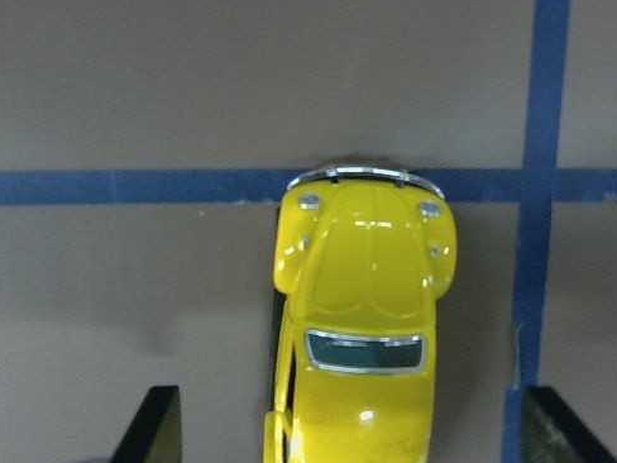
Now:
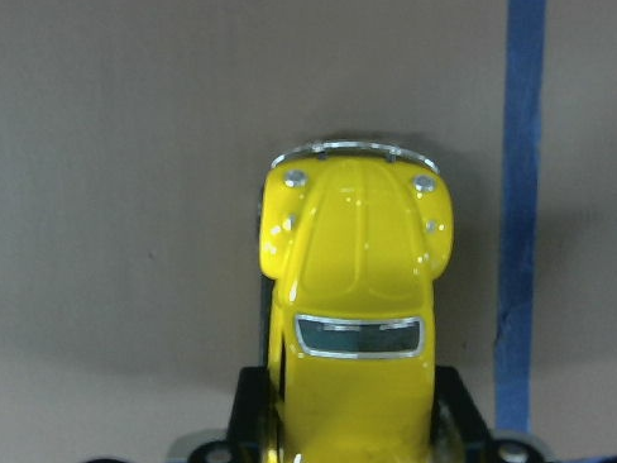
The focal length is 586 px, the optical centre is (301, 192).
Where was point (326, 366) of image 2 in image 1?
moved
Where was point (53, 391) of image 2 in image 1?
out of view
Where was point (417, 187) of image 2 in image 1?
moved
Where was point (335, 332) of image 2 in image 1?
moved
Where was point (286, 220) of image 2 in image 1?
moved
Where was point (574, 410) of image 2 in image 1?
out of view
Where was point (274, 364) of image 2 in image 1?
moved
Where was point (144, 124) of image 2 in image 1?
out of view
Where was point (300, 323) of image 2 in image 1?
moved
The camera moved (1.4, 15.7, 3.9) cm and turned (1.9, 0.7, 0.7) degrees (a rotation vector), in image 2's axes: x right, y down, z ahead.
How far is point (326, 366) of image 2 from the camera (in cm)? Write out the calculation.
Match in image 1: it moved, so can't triangulate
Depth by eye ~ 13.0 cm
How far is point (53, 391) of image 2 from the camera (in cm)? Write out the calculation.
Match in image 1: out of view, so can't triangulate
Depth by eye ~ 16.3 cm
